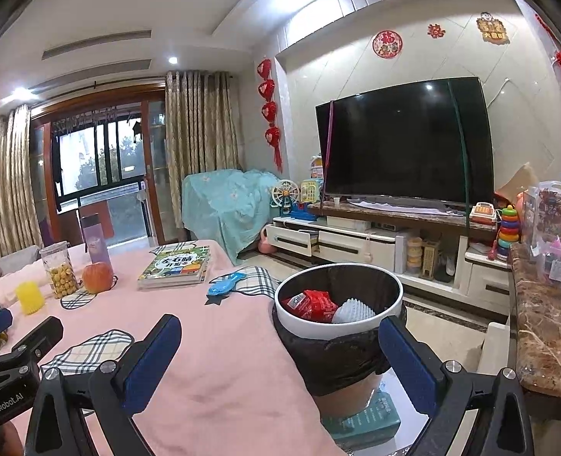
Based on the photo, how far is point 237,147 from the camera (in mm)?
2910

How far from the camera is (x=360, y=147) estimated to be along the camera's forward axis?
143.5cm

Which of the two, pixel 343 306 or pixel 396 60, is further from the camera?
pixel 396 60

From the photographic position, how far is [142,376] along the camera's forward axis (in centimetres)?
6.2

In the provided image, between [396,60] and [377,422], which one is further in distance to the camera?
[396,60]

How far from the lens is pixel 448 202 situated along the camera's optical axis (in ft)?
3.419

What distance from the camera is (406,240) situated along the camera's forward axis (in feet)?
3.816

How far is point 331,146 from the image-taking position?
157.1 centimetres

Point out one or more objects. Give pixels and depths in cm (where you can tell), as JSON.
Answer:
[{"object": "bin", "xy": [396, 288]}, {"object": "white foam net", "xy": [352, 311]}, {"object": "red wrapper", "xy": [312, 305], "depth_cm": 34.5}, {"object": "TV cabinet", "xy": [369, 241], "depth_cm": 130.5}]

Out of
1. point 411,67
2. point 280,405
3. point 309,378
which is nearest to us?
point 280,405

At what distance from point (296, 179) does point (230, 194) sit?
0.633 m

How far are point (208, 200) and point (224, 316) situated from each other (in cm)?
187.5

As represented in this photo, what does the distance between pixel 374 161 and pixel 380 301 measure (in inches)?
47.92

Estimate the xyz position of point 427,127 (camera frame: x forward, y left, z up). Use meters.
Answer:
(1.027, -0.795, 0.567)

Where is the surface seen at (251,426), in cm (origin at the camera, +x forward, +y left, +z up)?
(15.6, 2.6, -17.7)

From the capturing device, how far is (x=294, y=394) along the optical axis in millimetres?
197

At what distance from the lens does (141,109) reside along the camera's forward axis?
225.9 centimetres

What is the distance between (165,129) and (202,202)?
1.143 meters
